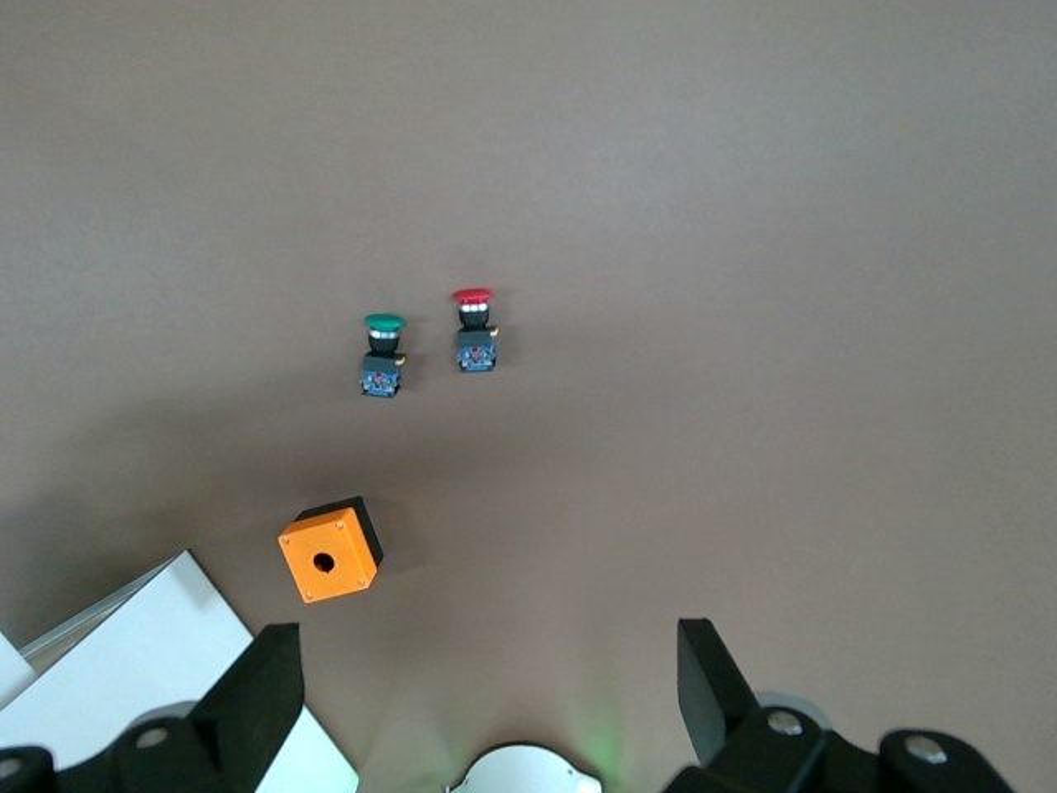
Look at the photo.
> How about the orange box, does it exceed 6 centimetres across? Answer yes or no.
yes
